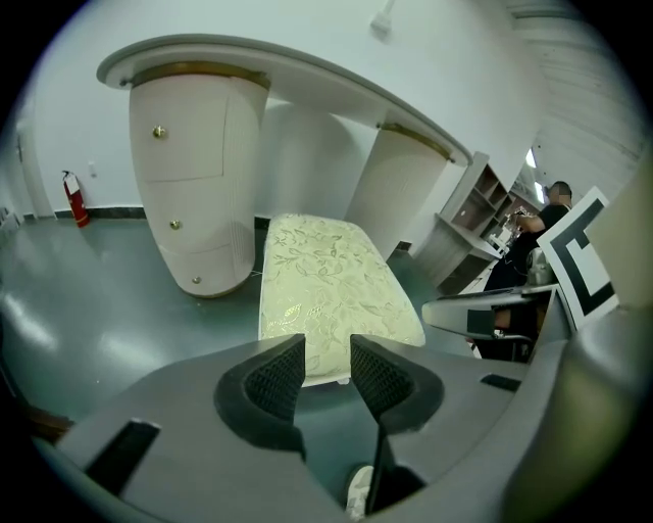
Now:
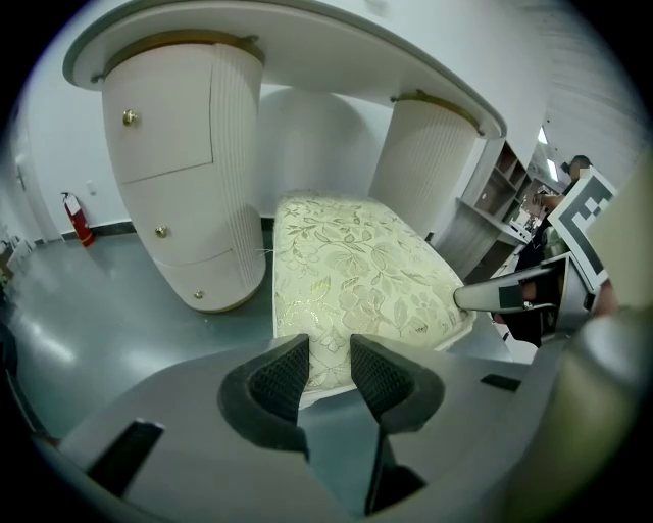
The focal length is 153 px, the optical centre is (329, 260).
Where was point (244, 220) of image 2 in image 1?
[242, 222]
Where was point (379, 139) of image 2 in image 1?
[363, 155]
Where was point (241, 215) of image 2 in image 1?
[240, 218]
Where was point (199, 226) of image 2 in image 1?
[204, 225]
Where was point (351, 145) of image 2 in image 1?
[342, 158]
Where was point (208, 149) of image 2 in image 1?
[217, 165]
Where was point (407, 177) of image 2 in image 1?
[382, 197]
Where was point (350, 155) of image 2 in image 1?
[340, 167]
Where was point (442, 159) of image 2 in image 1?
[414, 185]
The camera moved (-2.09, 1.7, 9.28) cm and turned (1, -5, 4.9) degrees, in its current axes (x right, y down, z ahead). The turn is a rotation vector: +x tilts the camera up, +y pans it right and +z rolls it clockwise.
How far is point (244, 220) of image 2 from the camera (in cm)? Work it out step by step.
In image 1: (242, 222)
Lens distortion: too large to triangulate
Depth ≈ 37.2 cm
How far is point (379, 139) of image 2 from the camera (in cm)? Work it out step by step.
In image 1: (363, 155)
Lens distortion: too large to triangulate
Depth ≈ 61.7 cm
